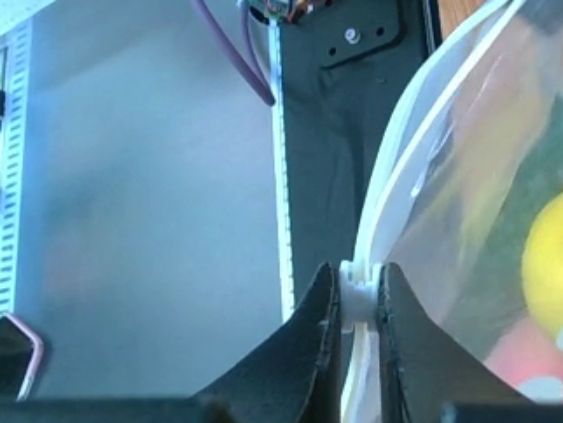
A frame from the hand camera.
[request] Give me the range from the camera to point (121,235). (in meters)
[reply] 0.610 meters
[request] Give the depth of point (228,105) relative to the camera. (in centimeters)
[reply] 55.2 centimeters
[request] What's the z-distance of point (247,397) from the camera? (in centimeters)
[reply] 8.0 centimeters
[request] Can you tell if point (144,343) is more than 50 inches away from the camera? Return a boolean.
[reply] false
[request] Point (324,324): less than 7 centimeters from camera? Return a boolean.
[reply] false
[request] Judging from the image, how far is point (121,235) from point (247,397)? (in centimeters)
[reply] 54.7 centimeters
